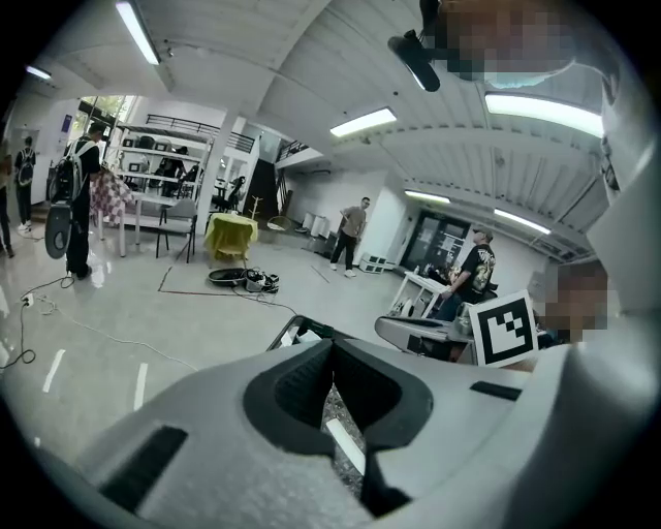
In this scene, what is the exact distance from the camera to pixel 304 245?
13.476 ft

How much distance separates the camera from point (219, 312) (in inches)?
45.64

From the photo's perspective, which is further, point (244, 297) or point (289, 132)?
point (289, 132)

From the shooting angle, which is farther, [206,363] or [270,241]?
[270,241]

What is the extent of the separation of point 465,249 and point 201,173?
6417 millimetres

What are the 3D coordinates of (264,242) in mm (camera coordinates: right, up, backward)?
(-1559, 480, -3440)

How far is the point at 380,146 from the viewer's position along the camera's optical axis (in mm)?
2231

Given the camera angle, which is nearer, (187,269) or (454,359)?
(454,359)

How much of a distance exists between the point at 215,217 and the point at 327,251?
9.684 ft

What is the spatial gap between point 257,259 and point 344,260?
2171mm

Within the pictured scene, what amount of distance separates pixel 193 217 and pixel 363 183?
12.504 ft

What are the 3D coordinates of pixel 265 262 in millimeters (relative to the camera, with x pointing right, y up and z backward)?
(-1087, -1, -2450)

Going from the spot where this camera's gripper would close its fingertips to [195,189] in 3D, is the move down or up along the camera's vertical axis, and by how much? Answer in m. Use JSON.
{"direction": "up", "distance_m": 1.226}

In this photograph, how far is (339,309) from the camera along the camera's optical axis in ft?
6.43

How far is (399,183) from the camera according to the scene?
12.100 feet

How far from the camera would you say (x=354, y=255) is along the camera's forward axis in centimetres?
395.3

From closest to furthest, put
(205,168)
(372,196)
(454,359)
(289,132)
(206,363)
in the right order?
(454,359) < (206,363) < (205,168) < (289,132) < (372,196)

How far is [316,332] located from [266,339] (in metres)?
0.81

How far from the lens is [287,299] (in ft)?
5.80

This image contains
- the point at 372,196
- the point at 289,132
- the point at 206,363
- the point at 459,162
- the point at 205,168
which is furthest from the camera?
the point at 372,196

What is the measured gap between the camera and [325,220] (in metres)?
4.94

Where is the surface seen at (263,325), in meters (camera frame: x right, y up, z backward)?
(-0.597, -0.554, -1.249)

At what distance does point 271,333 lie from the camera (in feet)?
3.96

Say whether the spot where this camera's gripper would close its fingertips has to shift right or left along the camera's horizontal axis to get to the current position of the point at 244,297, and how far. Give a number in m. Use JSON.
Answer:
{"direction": "left", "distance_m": 0.926}

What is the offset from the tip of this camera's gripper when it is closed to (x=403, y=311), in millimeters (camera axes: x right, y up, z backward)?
(932, -590, -1796)

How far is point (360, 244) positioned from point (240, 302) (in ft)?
10.13

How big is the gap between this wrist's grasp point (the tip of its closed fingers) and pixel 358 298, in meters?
2.47
